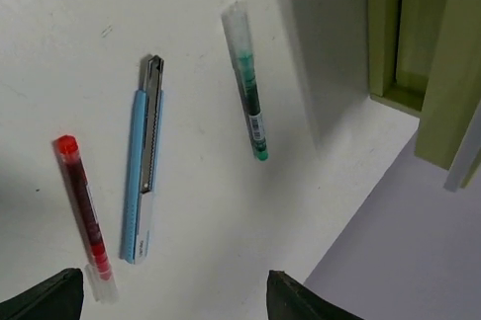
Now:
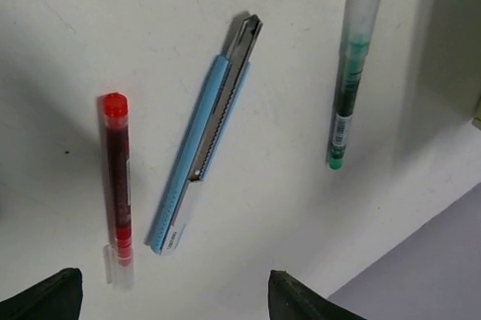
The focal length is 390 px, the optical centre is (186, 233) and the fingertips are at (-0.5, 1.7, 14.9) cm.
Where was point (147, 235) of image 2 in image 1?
[120, 249]
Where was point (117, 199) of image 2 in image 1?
[86, 220]
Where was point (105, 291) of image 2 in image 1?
[95, 309]
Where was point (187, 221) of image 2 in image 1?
[150, 229]
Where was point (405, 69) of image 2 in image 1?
[292, 68]
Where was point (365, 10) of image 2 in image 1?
[240, 31]
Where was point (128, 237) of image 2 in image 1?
[103, 252]
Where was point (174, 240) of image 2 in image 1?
[143, 248]
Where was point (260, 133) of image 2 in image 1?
[190, 143]
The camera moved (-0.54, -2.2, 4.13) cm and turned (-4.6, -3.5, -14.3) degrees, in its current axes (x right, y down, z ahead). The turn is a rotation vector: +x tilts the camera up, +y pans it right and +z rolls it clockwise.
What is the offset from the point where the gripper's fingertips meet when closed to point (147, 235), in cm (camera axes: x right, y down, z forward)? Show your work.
Same point in image 1: (120, 249)
Lens distortion: small
Without the rotation = (120, 249) rotated by (4.6, 3.5, 14.3) degrees = (146, 204)
Shift in y = 204 - 235 = -31 px
Pixels from centre = 204 - 233 = -29 px
Depth = (focal length * move down - pixels from centre * move ahead) / shift = (390 * (-2.2) - (-29) * 4.13) / (-31) = (-858 - (-119.77)) / (-31) = -738.23 / (-31) = 23.8 cm
Right of the camera = (x - centre x) * depth / focal length = (147 - 186) * 23.8 / 390 = -2.4 cm
Down from the camera = (y - centre y) * depth / focal length = (235 - 233) * 23.8 / 390 = 0.1 cm
Offset = (right, down, depth) - fingertips = (-2.4, 0.1, 23.8) - (-0.5, 1.7, 14.9) = (-1.9, -1.6, 8.9) cm
Between the fingers? no
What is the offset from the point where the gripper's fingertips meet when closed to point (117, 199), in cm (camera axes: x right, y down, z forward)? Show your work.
Same point in image 1: (86, 220)
Lens distortion: small
Without the rotation = (86, 220) rotated by (4.6, 3.5, 14.3) degrees = (120, 168)
Shift in y = 168 - 199 = -31 px
Pixels from centre = 168 - 233 = -65 px
Depth = (focal length * move down - pixels from centre * move ahead) / shift = (390 * (-2.2) - (-65) * 4.13) / (-31) = (-858 - (-268.45)) / (-31) = -589.55 / (-31) = 19.0 cm
Right of the camera = (x - centre x) * depth / focal length = (117 - 186) * 19.0 / 390 = -3.4 cm
Down from the camera = (y - centre y) * depth / focal length = (199 - 233) * 19.0 / 390 = -1.7 cm
Offset = (right, down, depth) - fingertips = (-3.4, -1.7, 19.0) - (-0.5, 1.7, 14.9) = (-2.9, -3.4, 4.1) cm
Between the fingers? no
